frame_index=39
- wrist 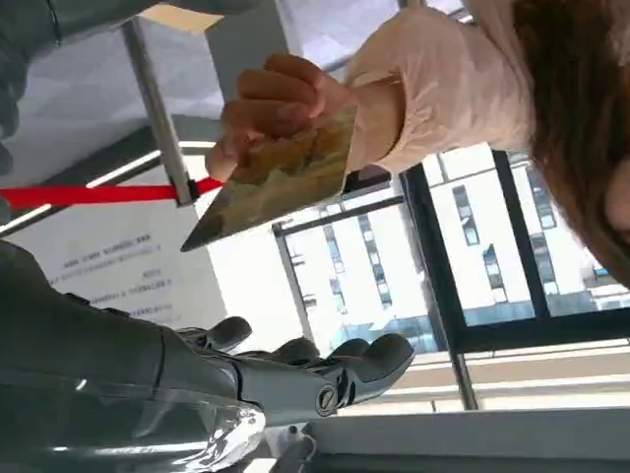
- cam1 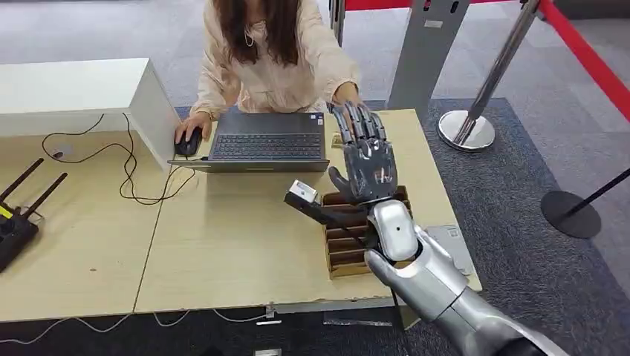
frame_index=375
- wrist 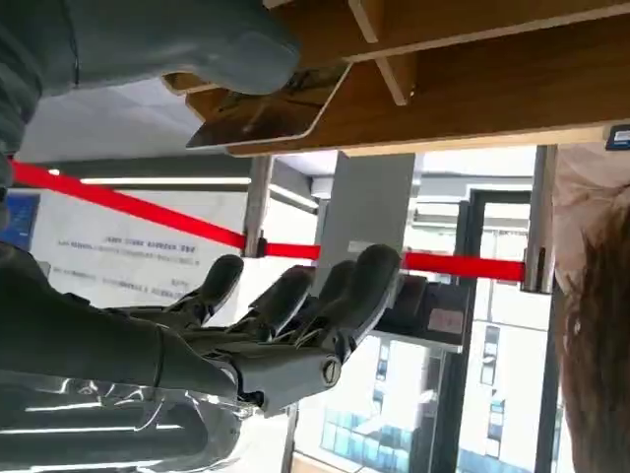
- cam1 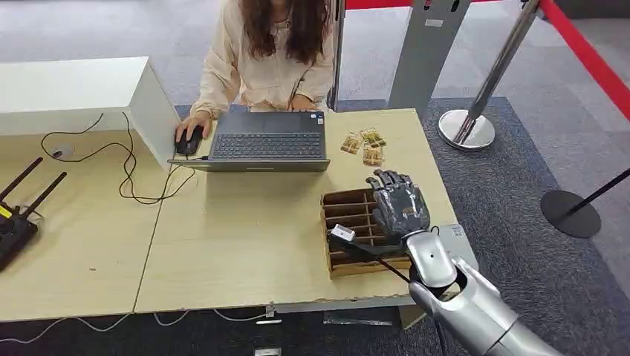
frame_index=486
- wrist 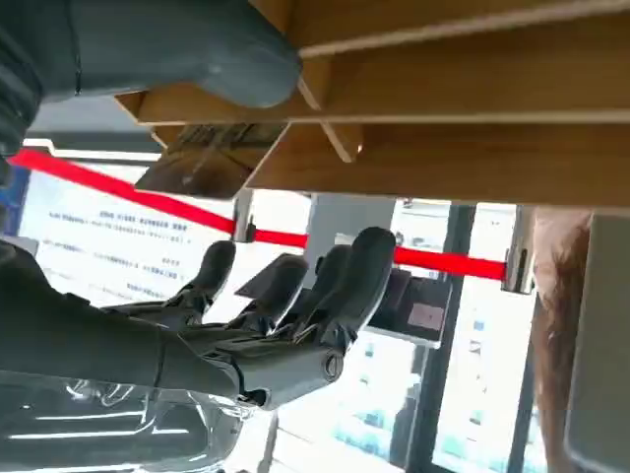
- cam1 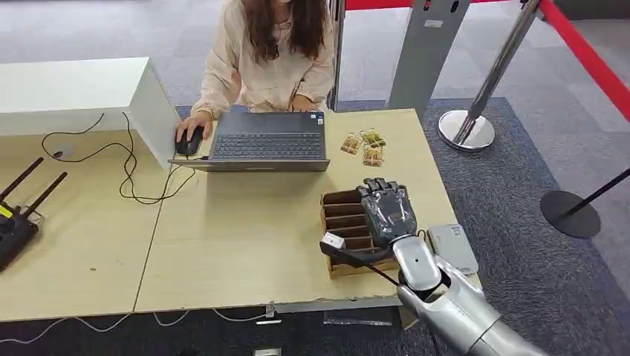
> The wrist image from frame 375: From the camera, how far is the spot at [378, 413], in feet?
roughly 12.9 feet
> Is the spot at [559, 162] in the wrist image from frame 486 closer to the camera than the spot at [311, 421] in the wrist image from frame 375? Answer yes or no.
yes
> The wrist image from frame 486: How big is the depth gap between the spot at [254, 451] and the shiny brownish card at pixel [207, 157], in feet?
roughly 12.4 feet
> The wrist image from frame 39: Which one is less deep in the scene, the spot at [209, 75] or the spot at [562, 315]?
the spot at [209, 75]
